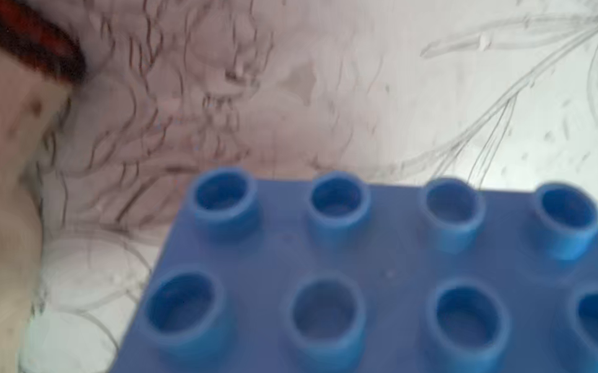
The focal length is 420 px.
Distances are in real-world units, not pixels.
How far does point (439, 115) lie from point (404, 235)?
0.105 m

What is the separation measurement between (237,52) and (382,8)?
0.172 ft

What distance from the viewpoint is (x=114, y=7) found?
14.6 centimetres

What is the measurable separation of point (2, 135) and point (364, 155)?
11.4 cm

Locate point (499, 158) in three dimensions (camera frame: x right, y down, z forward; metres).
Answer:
(0.082, -0.011, 0.158)

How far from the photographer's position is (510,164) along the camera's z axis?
0.159 meters

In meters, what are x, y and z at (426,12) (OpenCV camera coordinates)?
(0.046, -0.060, 0.145)

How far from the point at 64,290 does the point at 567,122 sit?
0.202 meters

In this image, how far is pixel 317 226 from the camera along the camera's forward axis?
2.44 inches

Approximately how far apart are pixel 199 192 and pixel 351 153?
0.313ft

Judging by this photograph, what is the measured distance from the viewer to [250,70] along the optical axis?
0.492 feet

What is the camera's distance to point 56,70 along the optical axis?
13.8 centimetres

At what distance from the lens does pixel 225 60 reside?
149mm

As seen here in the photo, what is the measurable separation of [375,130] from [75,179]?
105mm

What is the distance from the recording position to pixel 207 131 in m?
0.155

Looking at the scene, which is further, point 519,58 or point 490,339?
point 519,58

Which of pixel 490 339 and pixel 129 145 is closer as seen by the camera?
pixel 490 339

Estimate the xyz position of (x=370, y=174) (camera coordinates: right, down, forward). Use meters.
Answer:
(0.029, -0.005, 0.159)

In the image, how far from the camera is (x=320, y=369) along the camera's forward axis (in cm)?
5.1

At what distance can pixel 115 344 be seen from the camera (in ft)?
0.574
